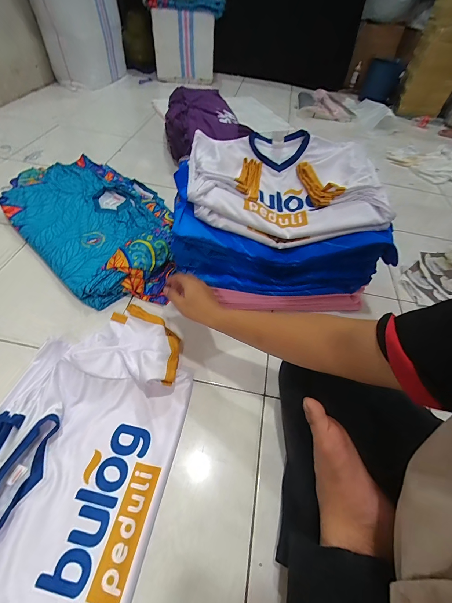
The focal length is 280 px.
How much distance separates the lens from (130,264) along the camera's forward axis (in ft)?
2.460

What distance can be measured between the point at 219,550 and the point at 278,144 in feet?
3.007

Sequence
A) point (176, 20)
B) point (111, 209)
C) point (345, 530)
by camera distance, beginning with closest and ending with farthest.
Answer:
point (345, 530), point (111, 209), point (176, 20)

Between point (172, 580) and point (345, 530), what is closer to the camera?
point (345, 530)

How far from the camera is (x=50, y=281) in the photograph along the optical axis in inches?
30.64

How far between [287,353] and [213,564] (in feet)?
1.210

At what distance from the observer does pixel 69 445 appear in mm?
532

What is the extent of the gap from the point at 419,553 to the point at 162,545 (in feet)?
1.281

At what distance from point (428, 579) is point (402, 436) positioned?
0.787 feet

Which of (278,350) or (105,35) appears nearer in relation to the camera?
(278,350)

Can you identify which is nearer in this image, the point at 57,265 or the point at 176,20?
the point at 57,265

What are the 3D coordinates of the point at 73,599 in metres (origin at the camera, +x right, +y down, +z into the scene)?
(-0.226, 0.441, 0.412)

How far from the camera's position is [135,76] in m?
2.088

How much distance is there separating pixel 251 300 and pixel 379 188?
410 mm

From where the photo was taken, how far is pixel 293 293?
0.750 metres

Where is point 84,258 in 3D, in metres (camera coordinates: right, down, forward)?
(-0.413, -0.126, 0.811)

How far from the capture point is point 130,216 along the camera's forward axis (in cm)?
91.2

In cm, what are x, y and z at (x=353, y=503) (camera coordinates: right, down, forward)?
(18.5, 29.3, 40.3)

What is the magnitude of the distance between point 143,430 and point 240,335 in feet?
0.920

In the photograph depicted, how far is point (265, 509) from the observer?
20.21 inches

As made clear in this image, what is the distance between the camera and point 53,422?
0.532 meters

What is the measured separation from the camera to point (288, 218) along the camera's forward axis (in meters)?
0.695

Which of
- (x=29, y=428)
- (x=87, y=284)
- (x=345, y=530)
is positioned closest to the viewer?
(x=345, y=530)
